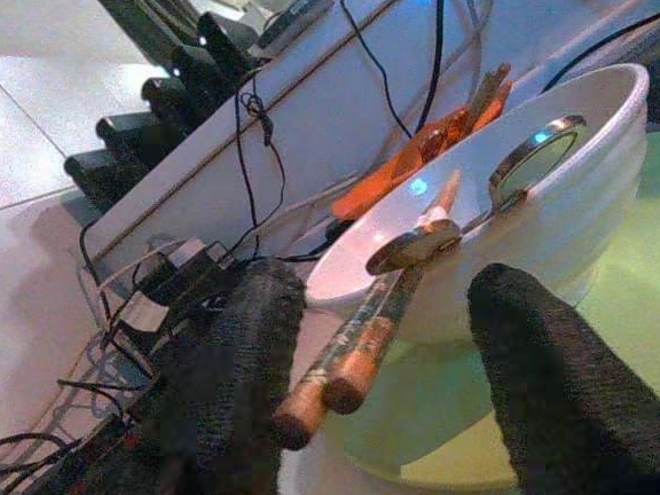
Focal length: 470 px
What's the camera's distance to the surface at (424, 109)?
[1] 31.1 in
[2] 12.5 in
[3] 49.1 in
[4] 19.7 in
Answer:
4
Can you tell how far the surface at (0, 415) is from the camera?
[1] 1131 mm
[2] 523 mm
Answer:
2
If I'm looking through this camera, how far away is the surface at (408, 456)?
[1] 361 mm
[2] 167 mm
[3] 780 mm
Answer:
2
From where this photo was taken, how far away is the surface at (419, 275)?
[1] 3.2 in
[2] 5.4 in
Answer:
2
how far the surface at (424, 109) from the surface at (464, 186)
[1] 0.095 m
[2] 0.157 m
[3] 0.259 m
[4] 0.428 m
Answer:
3
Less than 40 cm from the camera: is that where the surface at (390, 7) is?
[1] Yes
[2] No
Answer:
2
